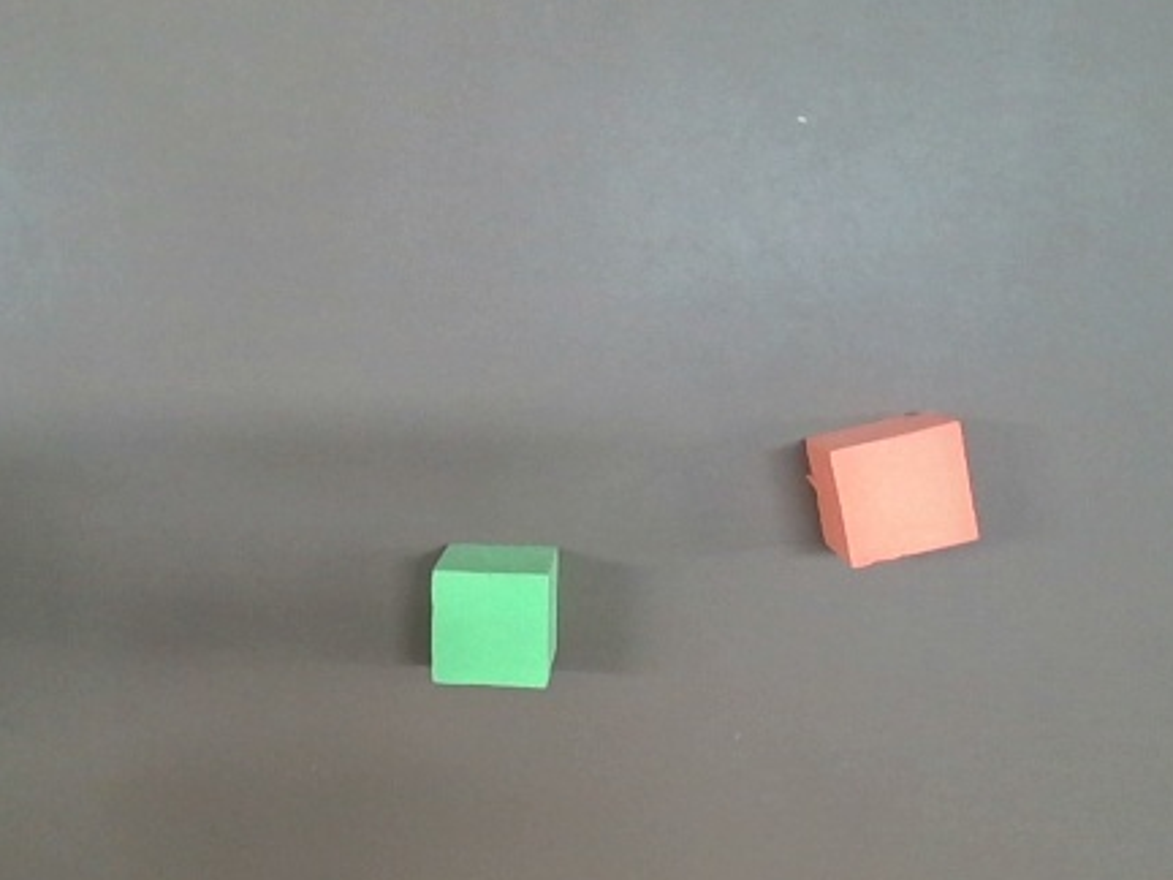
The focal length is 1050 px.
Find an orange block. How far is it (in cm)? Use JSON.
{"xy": [889, 479], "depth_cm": 49.3}
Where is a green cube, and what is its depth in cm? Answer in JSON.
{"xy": [492, 593], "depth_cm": 52.4}
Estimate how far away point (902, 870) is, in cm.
59.9
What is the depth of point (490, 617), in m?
0.527
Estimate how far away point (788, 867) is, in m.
0.605
